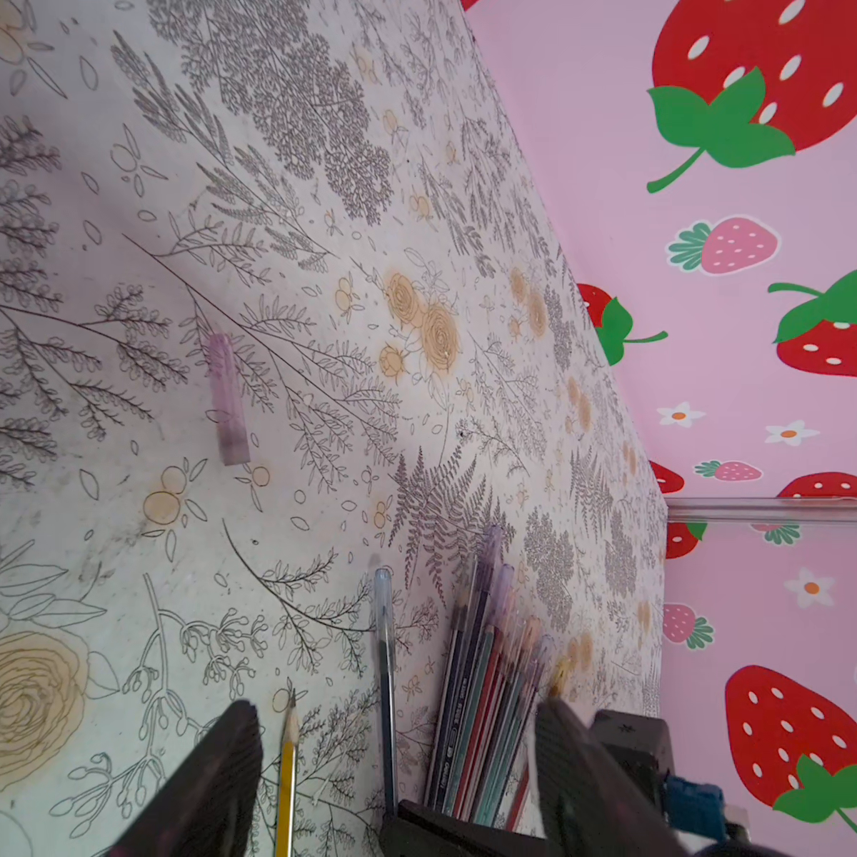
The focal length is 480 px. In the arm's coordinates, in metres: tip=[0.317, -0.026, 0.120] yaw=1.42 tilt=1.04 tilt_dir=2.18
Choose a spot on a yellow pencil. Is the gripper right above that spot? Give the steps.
Yellow pencil: pixel (294, 727)
Going straight down, the gripper lands at: (155, 640)
Offset right in the picture ≈ 0.059 m
Offset up in the picture ≈ -0.042 m
Picture right, in the arm's axes = (cos(yaw), sin(yaw)) = (cos(1.42), sin(1.42)) = (0.150, 0.989)
Picture up, in the arm's axes = (-sin(yaw), cos(yaw)) = (-0.989, 0.150)
Move = offset right · picture right + offset up · picture up = 0.059 · (0.150, 0.989) + (-0.042) · (-0.989, 0.150) = (0.050, 0.052) m
Goal = tip + move = (0.317, -0.026) + (0.050, 0.052) = (0.367, 0.026) m
Length of the move = √(0.050² + 0.052²) = 0.072 m
Lined up (within 0.02 m)? 0.072 ≥ 0.02, so no
